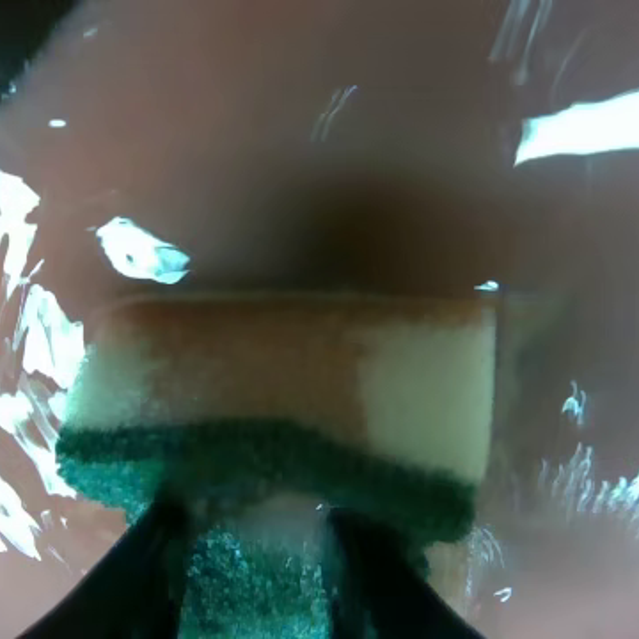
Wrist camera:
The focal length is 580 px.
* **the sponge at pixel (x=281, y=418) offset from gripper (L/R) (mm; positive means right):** +4
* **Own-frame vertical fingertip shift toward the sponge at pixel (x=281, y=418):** up
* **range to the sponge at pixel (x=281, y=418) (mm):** 78
